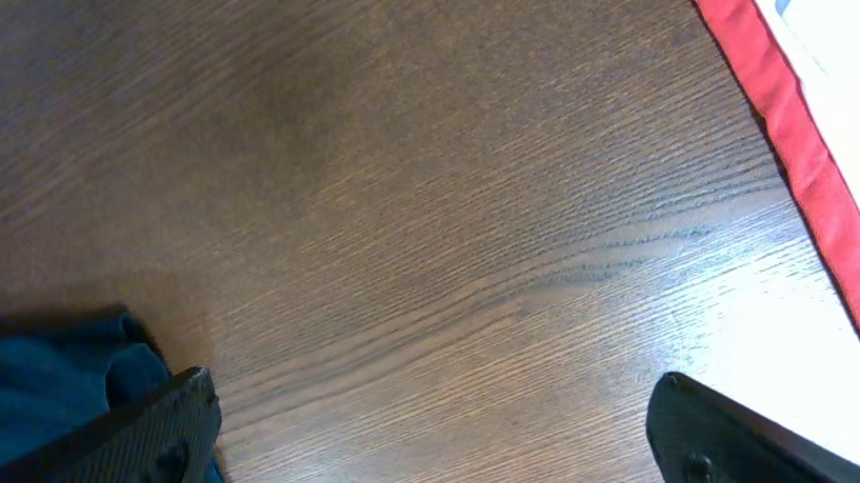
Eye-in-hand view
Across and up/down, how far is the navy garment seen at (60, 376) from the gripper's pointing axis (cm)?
left by 21.0 centimetres and down by 11.4 centimetres
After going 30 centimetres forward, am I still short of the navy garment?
no
